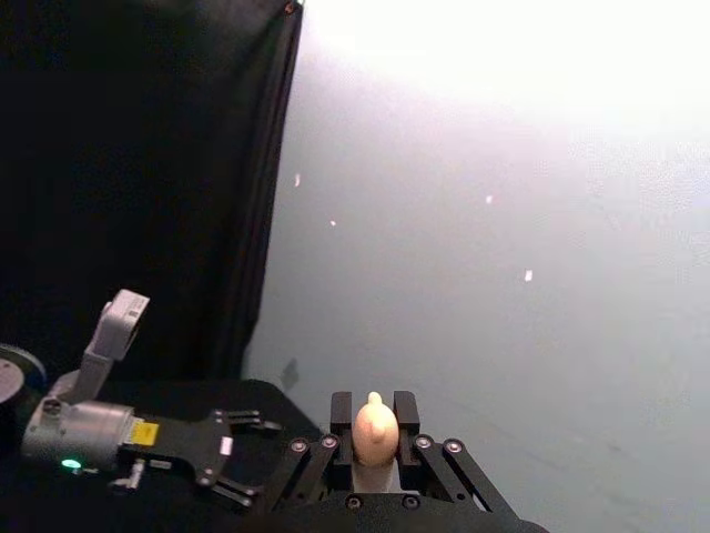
How much is the distance from pixel (396, 190) to pixel (591, 395)? Answer in cm.
40.5 cm
distance from camera to pixel (396, 190)? Answer in cm.
70.1 cm
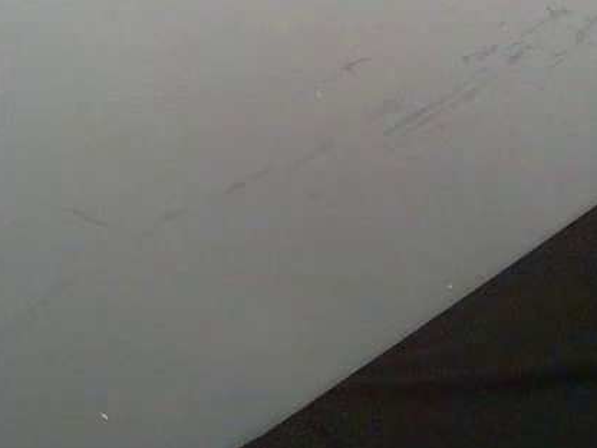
How much is the distance from pixel (15, 250) to pixel (307, 385)? Answer in cm.
23.5 cm
distance from camera to pixel (106, 42)? Answer in cm.
34.4 cm
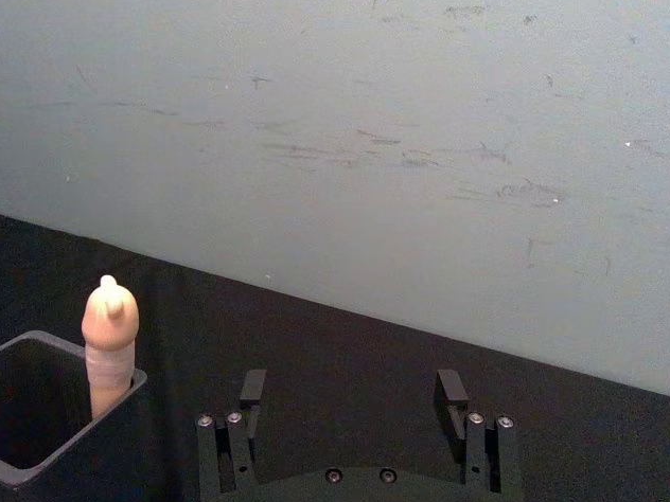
How much is the distance from pixel (365, 252) to pixel (268, 73)? Answer in cm.
19.4 cm
distance from camera to pixel (263, 142)? Answer in cm.
41.5 cm
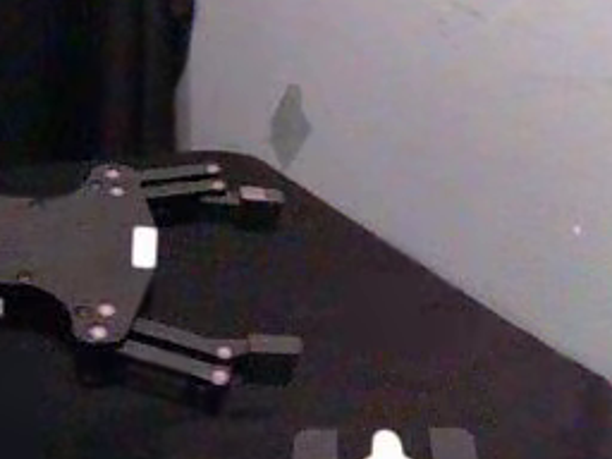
How much is the distance from pixel (386, 99) to pixel (393, 331)? Answer in cm.
19.1 cm
distance from camera to pixel (72, 297)? Answer in cm.
32.2 cm
